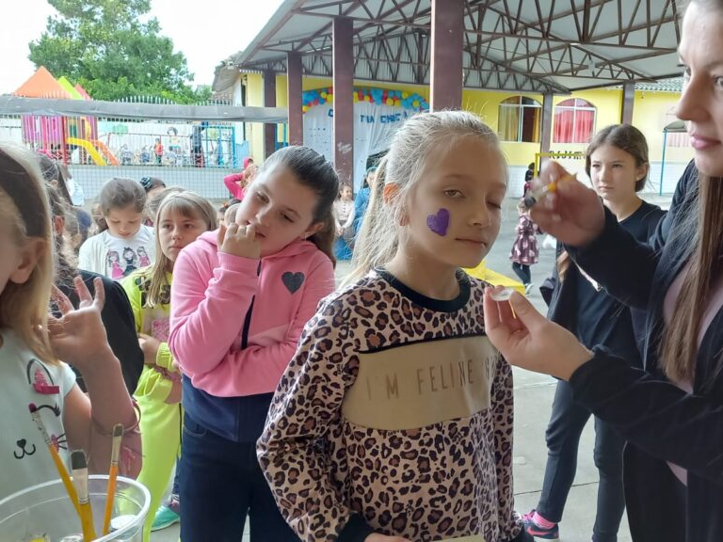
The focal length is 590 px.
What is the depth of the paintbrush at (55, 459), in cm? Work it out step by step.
Edges: (30, 404), (80, 512)
Actual span parallel to the image plane ≈ 16.9 cm
Apparent span = sqrt((80 - 30)^2 + (512 - 404)^2) = 119 px
Depth = focal length * actual span / apparent span = 590 * 16.9 / 119 = 83.8 cm
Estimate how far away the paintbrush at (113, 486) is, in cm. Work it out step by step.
Edges: (119, 424), (106, 534)
Actual span parallel to the image plane ≈ 15.8 cm
Apparent span = sqrt((119 - 106)^2 + (534 - 424)^2) = 111 px
Depth = focal length * actual span / apparent span = 590 * 15.8 / 111 = 84.0 cm
